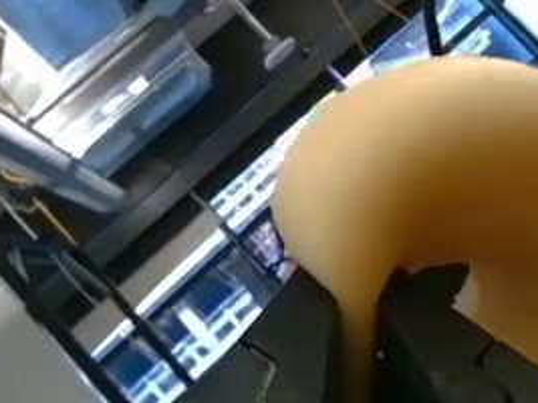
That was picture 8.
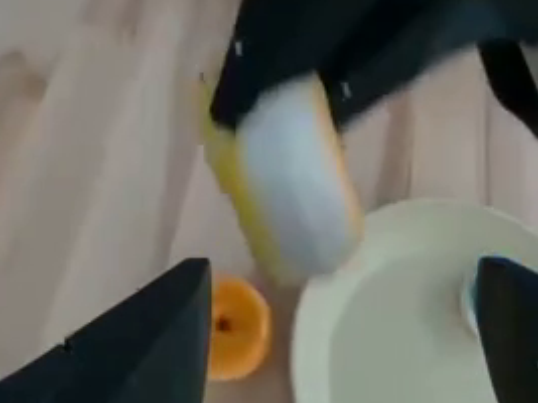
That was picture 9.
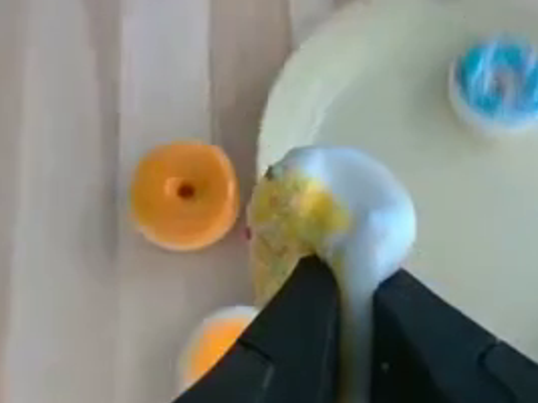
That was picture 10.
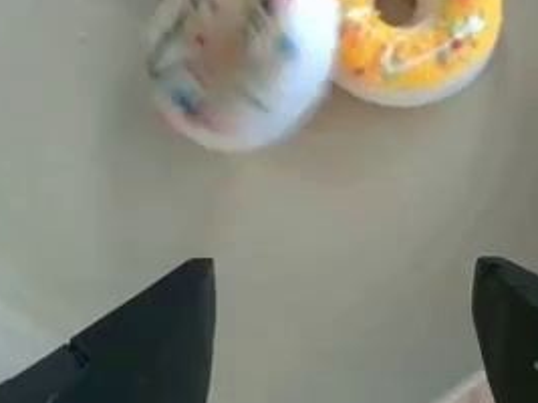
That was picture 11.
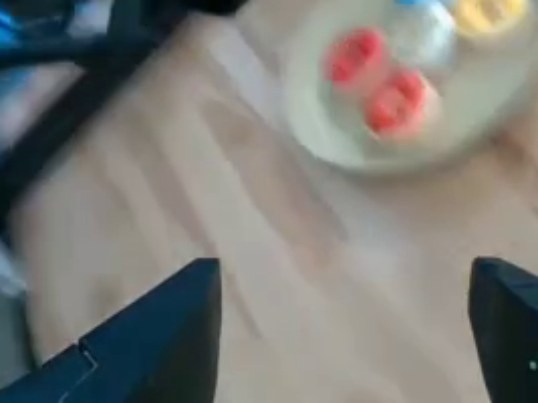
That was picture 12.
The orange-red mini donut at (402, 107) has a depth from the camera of 0.4 m.
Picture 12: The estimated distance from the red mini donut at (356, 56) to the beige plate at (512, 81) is 0.1 m.
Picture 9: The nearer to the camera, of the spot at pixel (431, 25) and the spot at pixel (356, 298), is the spot at pixel (431, 25).
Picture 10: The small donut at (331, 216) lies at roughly 0.1 m from the camera.
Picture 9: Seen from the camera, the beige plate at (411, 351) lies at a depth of 0.3 m.
